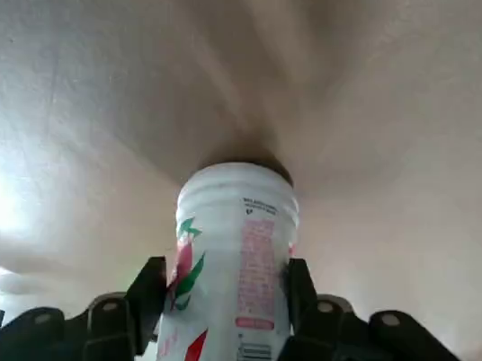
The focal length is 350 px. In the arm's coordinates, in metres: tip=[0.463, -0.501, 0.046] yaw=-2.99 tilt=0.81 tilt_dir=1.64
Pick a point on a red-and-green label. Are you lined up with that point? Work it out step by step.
Red-and-green label: at (228, 253)
Spot straight below the gripper: (240, 174)
Error right in the picture ≈ 0.002 m
Error up in the picture ≈ 0.027 m (as if seen from straight overhead; perspective puts the point's pixel below the landing spot)
Picture right, in the arm's axes = (cos(yaw), sin(yaw)) = (cos(-2.99), sin(-2.99)) = (-0.989, -0.151)
Picture up, in the arm's axes = (-sin(yaw), cos(yaw)) = (0.151, -0.989)
Move = error right * picture right + error up * picture up = 0.002 * (-0.989, -0.151) + 0.027 * (0.151, -0.989) = (0.002, -0.027) m
Goal = tip + move = (0.463, -0.501) + (0.002, -0.027) = (0.465, -0.528) m
Distance to move = sqrt(0.002^2 + (-0.027)^2) = 0.027 m
Lined up (within 0.02 m)? 0.027 >= 0.02, so no
